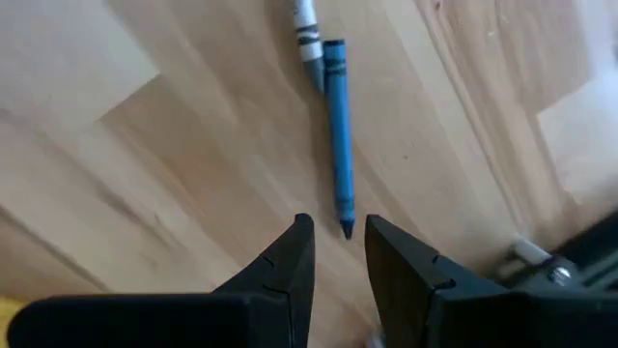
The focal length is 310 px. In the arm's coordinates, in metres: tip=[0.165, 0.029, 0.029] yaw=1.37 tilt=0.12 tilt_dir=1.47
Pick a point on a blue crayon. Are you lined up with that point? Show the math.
Blue crayon: at (338, 135)
Where the gripper would land: (326, 182)
Offset right in the picture ≈ 0.004 m
Offset up in the picture ≈ 0.023 m
Picture right, in the arm's axes = (cos(yaw), sin(yaw)) = (cos(1.37), sin(1.37)) = (0.199, 0.980)
Picture up, in the arm's axes = (-sin(yaw), cos(yaw)) = (-0.980, 0.199)
Move = offset right × picture right + offset up × picture up = 0.004 × (0.199, 0.980) + 0.023 × (-0.980, 0.199) = (-0.022, 0.008) m
New position = tip + move = (0.165, 0.029) + (-0.022, 0.008) = (0.143, 0.037) m
Distance to move = √((-0.022)² + 0.008²) = 0.023 m
Lined up (within 0.02 m)? 0.023 ≥ 0.02, so no
